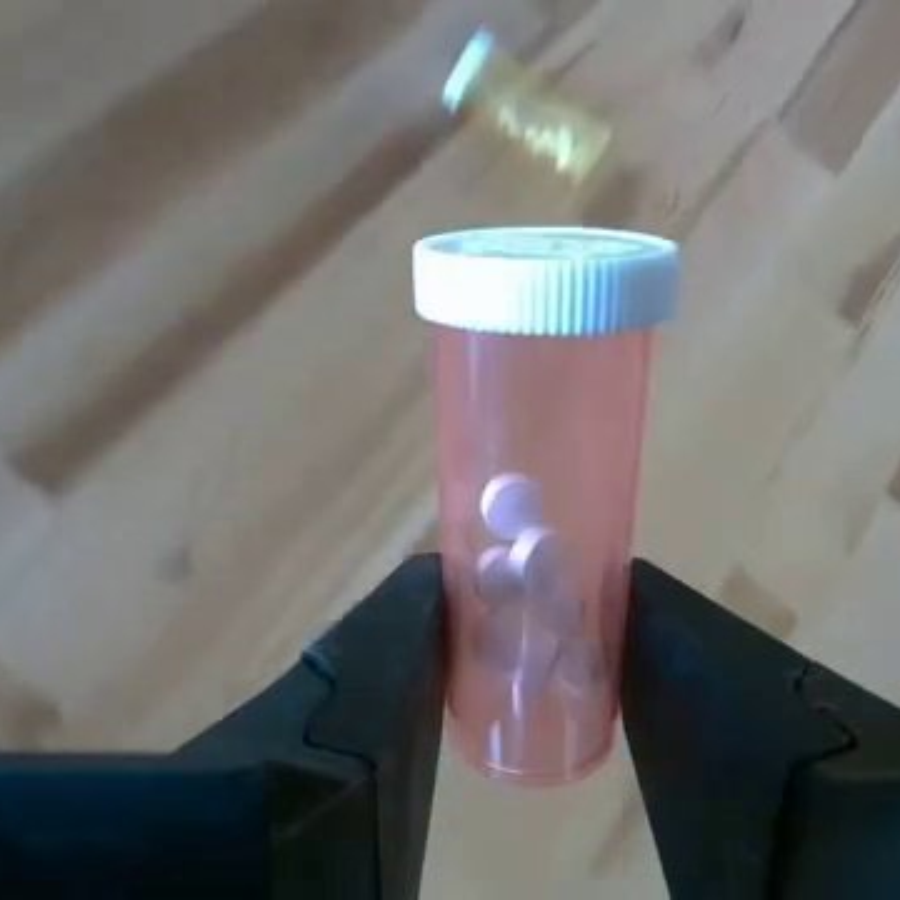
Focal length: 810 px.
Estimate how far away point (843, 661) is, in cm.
29.3
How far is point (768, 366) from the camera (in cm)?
32.3
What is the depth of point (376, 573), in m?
0.254
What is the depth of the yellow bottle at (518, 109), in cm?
32.0
